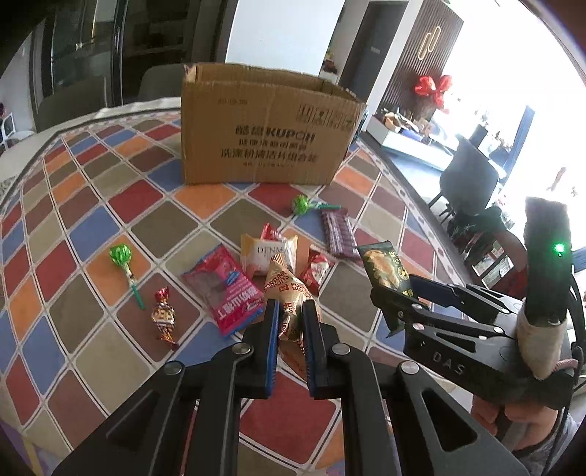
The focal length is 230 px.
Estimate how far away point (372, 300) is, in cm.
17.8
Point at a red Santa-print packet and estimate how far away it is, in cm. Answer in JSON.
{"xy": [315, 271], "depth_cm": 23.1}
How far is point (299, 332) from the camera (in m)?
0.114
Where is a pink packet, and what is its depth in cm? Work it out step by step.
Position in the image: (227, 289)
Edge pixels: (206, 306), (245, 274)
Size in the image = sqrt((245 - 206)^2 + (306 - 274)^2) = 50 px
Physical size: about 4.7 cm
Depth = focal length * physical size / size in the image = 230 * 4.7 / 50 = 21.6 cm
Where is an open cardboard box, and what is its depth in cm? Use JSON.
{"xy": [264, 128], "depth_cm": 24.4}
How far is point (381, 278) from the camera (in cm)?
18.1
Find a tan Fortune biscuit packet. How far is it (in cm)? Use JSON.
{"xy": [288, 293], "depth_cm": 13.1}
